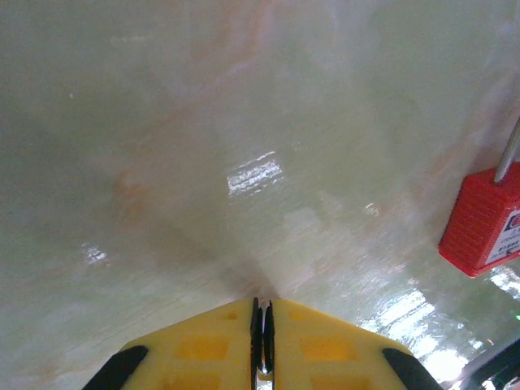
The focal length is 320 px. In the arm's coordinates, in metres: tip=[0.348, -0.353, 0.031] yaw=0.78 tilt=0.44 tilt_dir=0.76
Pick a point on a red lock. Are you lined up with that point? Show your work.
Red lock: at (481, 223)
Where the gripper would land: (243, 261)
Error right in the image ≈ 0.105 m
Error up in the image ≈ -0.006 m, after correcting for the viewing angle (in raw pixels, the point is above the landing spot)
Image right, in the arm's axes = (cos(yaw), sin(yaw)) = (cos(0.78), sin(0.78)) = (0.711, 0.703)
Image up, in the arm's axes = (-sin(yaw), cos(yaw)) = (-0.703, 0.711)
Move = error right × image right + error up × image up = 0.105 × (0.711, 0.703) + (-0.006) × (-0.703, 0.711) = (0.079, 0.070) m
Target = tip + move = (0.348, -0.353) + (0.079, 0.070) = (0.427, -0.283) m
Distance to move = √(0.079² + 0.070²) = 0.106 m
Lined up (within 0.02 m)? 0.106 ≥ 0.02, so no
